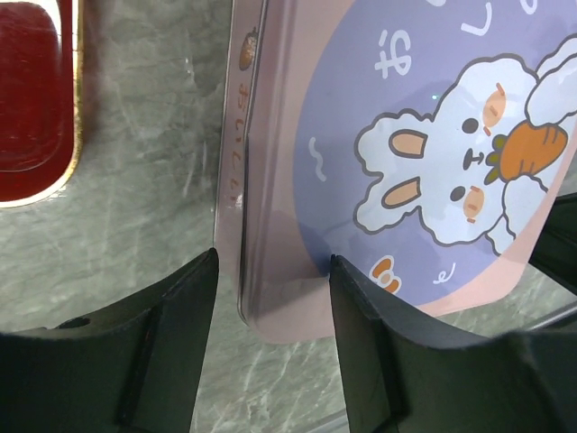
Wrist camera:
In this image, which is closer: point (304, 273) or point (54, 314)?
Options: point (54, 314) | point (304, 273)
Answer: point (304, 273)
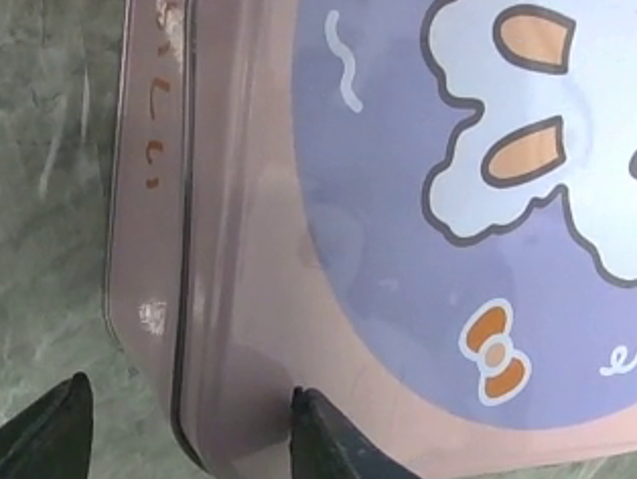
In this image, which is closer: point (607, 248) or point (187, 266)?
Options: point (607, 248) | point (187, 266)
Answer: point (187, 266)
